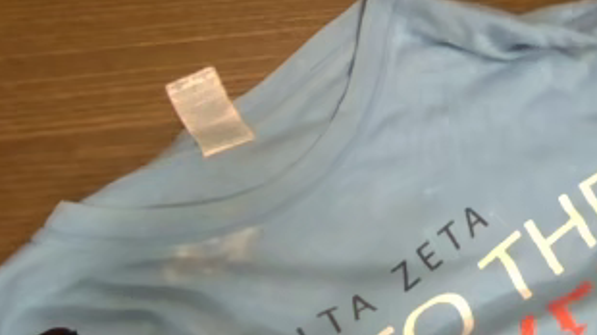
Prompt: Say the depth of the spot at (106,301).
A) 12.3 inches B) 26.7 inches
Response: A

Prompt: Give me the range from the camera to the spot at (366,129).
A) 13.0 inches B) 6.7 inches
Response: A

Prompt: How far apart are the spot at (366,129) and the spot at (241,326) in real space, point to point?
A) 2.9 inches B) 4.6 inches C) 1.8 inches
Response: B

